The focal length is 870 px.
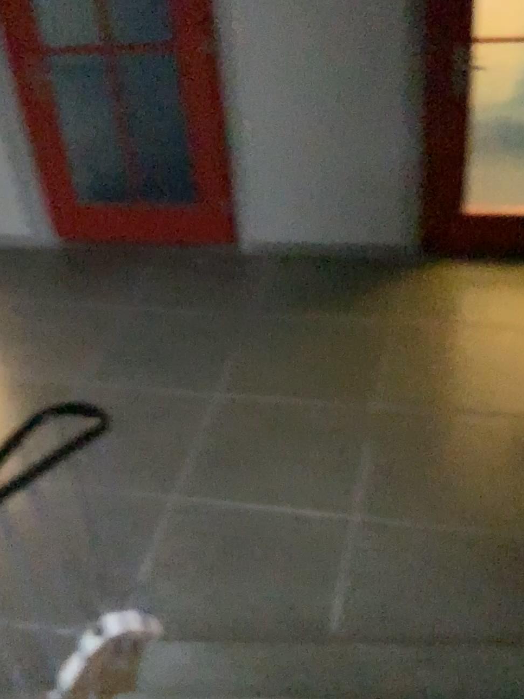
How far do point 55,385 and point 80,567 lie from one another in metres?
1.21

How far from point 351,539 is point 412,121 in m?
2.29

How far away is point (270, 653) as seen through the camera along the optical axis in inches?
105

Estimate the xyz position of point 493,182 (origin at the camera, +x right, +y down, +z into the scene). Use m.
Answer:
(1.23, -0.88, 4.71)

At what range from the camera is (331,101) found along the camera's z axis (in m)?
4.48

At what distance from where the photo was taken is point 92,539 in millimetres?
3318

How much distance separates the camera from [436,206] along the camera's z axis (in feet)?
15.5

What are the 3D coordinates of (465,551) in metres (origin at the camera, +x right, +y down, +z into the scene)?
(0.73, 0.73, 3.13)

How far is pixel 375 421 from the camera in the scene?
3.75 meters

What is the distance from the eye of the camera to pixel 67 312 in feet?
15.6

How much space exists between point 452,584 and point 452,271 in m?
2.13

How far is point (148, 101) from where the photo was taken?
4.75 m

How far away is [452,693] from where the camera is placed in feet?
7.84

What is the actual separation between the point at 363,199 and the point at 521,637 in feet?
8.73

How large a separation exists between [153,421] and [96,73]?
2.02 metres

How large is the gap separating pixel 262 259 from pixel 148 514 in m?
1.99

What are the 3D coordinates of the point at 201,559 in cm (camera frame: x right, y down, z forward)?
(-22, 78, 320)

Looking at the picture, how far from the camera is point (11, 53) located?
4756 mm
